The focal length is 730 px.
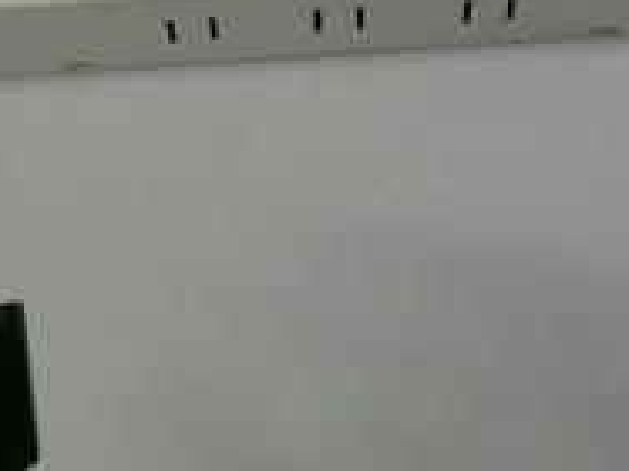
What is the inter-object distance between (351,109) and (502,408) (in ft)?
0.33

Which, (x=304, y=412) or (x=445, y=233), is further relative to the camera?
(x=445, y=233)

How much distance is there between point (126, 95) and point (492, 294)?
0.409 ft

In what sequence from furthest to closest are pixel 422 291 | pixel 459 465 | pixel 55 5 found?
pixel 55 5 → pixel 422 291 → pixel 459 465

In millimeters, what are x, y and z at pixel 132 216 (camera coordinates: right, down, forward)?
(-46, -5, 183)

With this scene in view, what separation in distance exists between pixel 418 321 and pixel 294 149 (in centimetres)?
6.5

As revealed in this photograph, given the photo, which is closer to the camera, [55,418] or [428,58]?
[55,418]

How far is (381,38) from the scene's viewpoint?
0.23 meters

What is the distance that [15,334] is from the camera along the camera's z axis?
0.09 m

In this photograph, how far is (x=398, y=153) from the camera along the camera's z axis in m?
0.20

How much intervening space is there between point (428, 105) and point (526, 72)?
0.03m

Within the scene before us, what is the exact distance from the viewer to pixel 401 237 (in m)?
0.17

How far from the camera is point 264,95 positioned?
0.22 metres

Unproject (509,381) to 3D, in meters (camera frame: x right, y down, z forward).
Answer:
(0.039, 0.029, 0.146)

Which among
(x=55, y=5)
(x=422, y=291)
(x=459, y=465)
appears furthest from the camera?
(x=55, y=5)

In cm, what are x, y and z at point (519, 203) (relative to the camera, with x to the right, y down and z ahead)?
(4.9, -0.7, 18.1)

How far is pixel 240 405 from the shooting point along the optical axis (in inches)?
5.67

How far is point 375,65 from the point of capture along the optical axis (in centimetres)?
22.4

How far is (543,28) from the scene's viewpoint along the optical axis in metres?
0.23

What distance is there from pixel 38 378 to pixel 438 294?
0.289ft

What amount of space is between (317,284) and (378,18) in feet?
0.31

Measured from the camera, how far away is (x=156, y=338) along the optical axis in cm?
15.6

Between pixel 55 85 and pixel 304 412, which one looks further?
pixel 55 85
